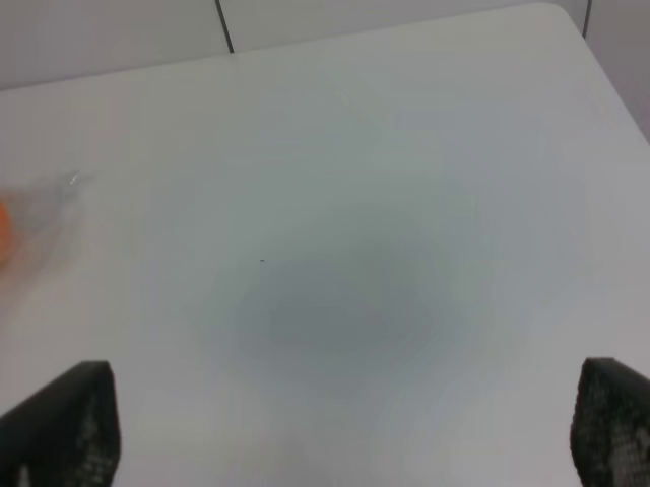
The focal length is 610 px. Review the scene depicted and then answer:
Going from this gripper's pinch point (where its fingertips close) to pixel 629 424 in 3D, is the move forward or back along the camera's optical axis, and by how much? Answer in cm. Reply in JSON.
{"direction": "back", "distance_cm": 2.0}

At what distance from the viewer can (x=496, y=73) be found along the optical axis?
1.960 feet

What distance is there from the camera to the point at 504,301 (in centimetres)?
41.8

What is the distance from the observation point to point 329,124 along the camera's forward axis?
0.58 m

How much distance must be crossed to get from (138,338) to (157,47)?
38.2 centimetres

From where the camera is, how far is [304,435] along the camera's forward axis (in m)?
0.38

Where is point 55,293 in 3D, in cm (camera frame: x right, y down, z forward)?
(-21.2, 3.7, 49.0)

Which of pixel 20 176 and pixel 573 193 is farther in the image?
pixel 20 176

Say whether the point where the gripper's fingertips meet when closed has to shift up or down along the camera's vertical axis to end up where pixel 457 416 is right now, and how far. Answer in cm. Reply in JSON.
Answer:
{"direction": "down", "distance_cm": 7.0}

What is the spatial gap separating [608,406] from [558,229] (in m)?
0.37

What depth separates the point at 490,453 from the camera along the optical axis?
0.35m

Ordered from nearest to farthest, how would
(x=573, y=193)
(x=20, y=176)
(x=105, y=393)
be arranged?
(x=105, y=393) < (x=573, y=193) < (x=20, y=176)

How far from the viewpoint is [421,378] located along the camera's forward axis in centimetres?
38.8

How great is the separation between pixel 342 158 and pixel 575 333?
25.0 cm

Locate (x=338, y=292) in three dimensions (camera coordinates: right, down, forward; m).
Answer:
(0.012, 0.033, 0.444)

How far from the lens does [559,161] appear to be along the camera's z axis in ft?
1.65

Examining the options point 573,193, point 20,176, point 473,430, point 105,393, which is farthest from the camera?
point 20,176

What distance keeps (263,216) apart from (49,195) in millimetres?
216

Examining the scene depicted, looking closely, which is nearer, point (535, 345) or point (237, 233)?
point (535, 345)

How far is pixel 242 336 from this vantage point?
433 millimetres

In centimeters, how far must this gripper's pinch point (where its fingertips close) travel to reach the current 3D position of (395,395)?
27.4

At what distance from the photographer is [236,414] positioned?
15.45 inches

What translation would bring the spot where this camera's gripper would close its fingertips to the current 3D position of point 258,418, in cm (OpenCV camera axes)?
(-4.5, 7.8, 26.8)

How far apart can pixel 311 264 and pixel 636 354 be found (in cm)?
22.6

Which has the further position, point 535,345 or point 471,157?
point 471,157

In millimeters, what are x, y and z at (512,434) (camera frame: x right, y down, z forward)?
(110, 108, 356)

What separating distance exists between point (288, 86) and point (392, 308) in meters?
0.31
